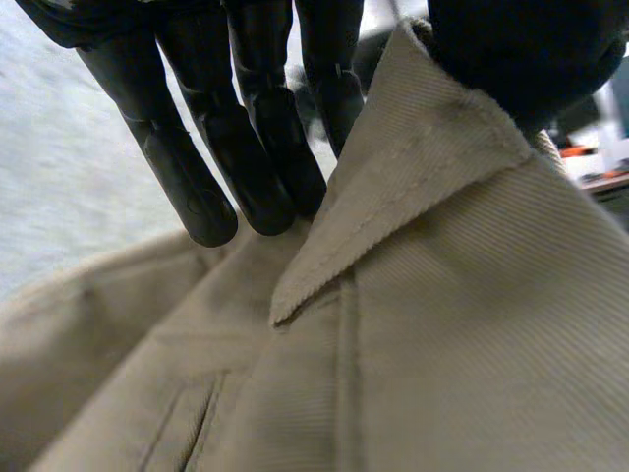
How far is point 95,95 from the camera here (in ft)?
2.31

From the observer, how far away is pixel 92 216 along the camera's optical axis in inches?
25.65

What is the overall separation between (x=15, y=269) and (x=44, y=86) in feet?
1.02

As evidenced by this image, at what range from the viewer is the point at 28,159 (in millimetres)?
592

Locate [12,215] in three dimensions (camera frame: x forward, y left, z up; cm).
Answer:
(55.8, 44.3, 3.4)

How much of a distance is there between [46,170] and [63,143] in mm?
59

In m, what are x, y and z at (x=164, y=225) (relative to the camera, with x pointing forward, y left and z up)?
(0.761, 0.298, 0.027)

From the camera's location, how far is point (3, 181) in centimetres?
55.9

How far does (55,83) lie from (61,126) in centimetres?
7.7

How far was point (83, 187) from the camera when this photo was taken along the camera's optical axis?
649 mm

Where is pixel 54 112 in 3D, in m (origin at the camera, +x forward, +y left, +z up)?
(0.637, 0.435, 0.211)

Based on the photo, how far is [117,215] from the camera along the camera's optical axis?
687mm

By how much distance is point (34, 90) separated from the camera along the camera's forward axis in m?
0.62

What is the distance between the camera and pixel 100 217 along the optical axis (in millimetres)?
662

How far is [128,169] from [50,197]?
151mm

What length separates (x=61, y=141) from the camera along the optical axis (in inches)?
25.12
